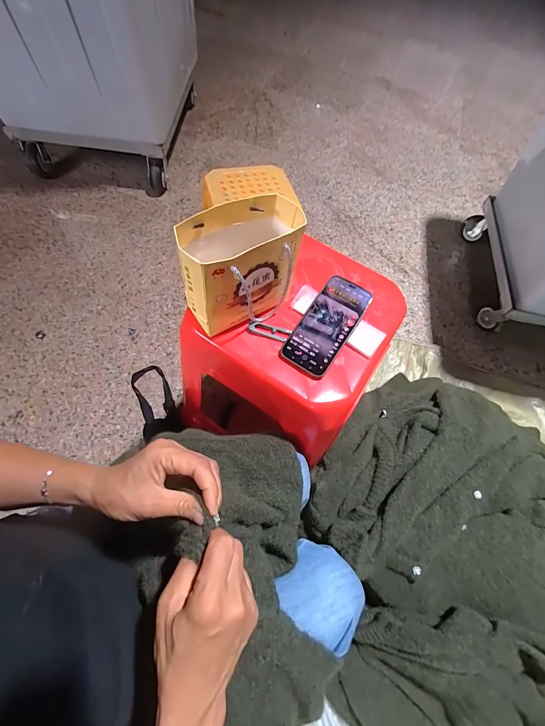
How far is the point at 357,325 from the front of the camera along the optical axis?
47.5cm

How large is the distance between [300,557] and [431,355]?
2.693 feet

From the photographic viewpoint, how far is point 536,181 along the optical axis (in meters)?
0.948

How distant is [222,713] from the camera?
0.794 ft

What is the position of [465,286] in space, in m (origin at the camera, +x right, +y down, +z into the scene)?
(0.745, -0.296, 1.213)

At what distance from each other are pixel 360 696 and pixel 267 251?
83.1 cm

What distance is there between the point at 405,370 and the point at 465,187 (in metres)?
1.062

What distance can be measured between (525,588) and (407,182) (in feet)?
5.004

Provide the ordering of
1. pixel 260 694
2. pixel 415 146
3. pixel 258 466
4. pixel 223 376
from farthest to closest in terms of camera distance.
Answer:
1. pixel 415 146
2. pixel 223 376
3. pixel 258 466
4. pixel 260 694

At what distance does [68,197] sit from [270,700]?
1.508m

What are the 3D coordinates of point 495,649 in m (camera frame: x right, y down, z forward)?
(0.366, 0.471, 0.517)

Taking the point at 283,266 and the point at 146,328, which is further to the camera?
the point at 146,328

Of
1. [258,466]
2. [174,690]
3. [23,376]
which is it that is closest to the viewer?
[174,690]

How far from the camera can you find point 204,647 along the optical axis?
232mm

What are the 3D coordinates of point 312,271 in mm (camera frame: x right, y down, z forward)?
(72, -163, 564)

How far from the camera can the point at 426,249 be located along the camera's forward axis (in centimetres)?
127.9

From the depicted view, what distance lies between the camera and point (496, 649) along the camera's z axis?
51.8 cm

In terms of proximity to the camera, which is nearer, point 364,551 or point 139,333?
point 364,551

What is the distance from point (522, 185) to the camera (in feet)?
3.316

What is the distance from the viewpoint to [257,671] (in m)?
0.323

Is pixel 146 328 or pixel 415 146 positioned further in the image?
pixel 415 146

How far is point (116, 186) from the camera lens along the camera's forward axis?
1.266 m

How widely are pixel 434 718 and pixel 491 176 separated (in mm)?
1958
